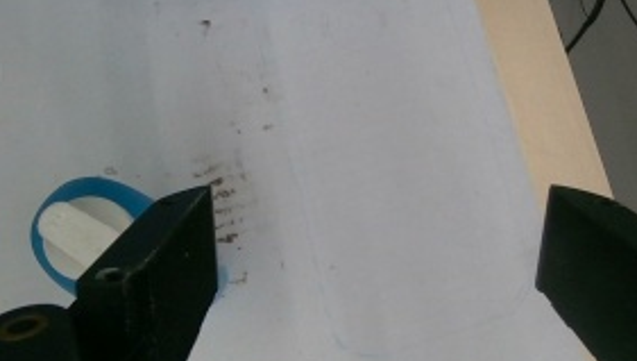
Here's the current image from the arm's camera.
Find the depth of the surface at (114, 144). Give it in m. 0.387
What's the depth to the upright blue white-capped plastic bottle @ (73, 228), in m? 0.184
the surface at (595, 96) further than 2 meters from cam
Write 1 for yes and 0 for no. 0
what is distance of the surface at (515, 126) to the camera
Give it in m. 0.459
